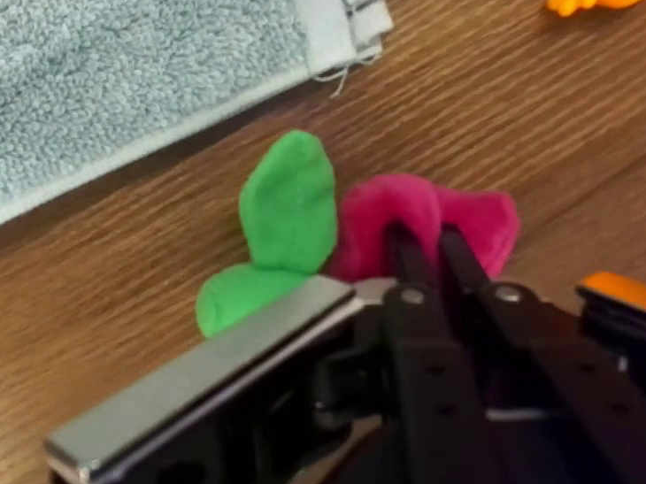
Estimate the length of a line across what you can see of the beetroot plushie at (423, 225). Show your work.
Physical size ~ 4.8 cm
Endpoints: (339, 229), (518, 221)
Size in pixels = sqrt((518 - 339)**2 + (229 - 221)**2) = 179 px
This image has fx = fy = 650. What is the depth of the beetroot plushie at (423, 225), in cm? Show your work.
Distance from the camera = focal length * physical size / size in pixels = 650 * 4.8 / 179 = 17.4 cm
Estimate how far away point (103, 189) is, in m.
0.198
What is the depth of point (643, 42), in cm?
20.6
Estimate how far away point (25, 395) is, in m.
0.207
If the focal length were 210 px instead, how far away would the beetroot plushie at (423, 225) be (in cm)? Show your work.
Distance from the camera = focal length * physical size / size in pixels = 210 * 4.8 / 179 = 5.6 cm
